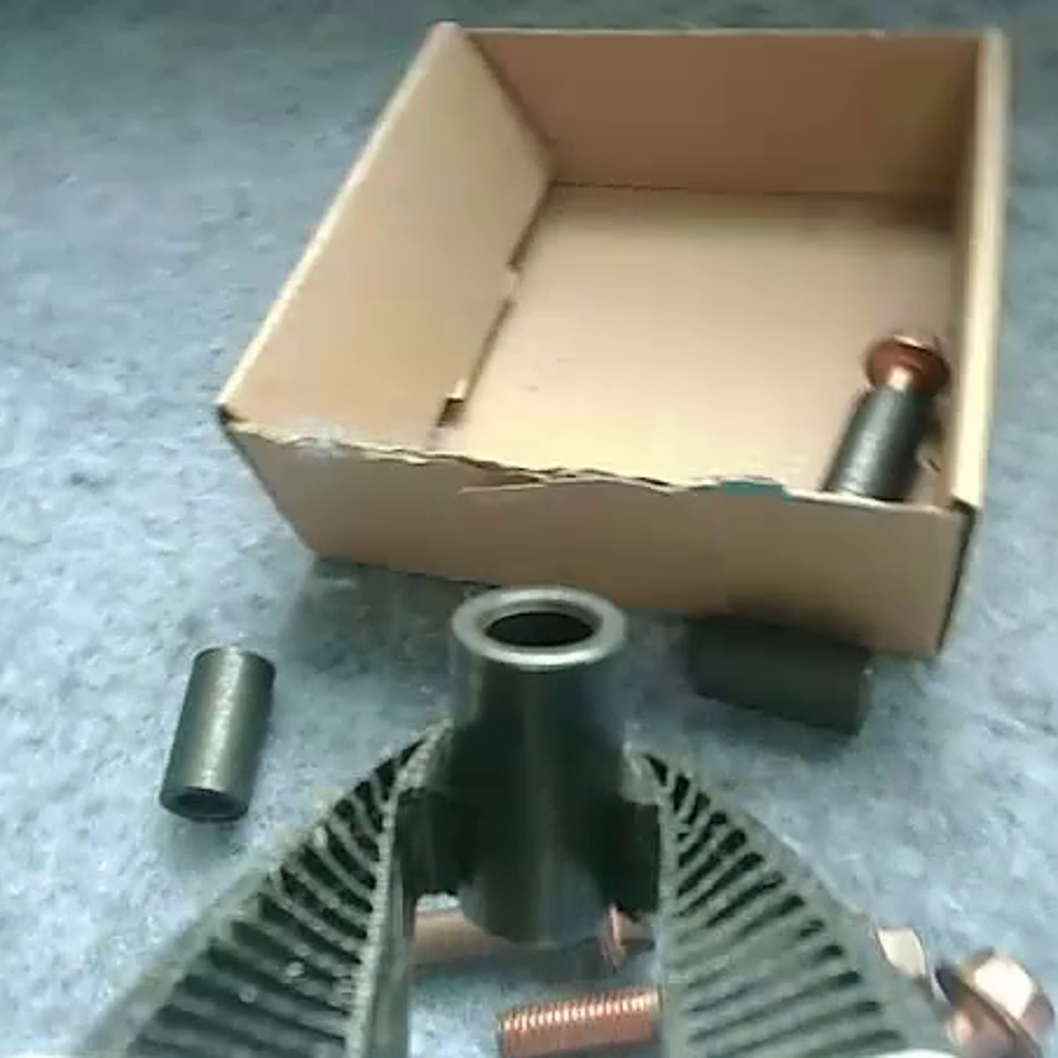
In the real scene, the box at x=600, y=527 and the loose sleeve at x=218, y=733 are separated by 9.0 centimeters, point to point.
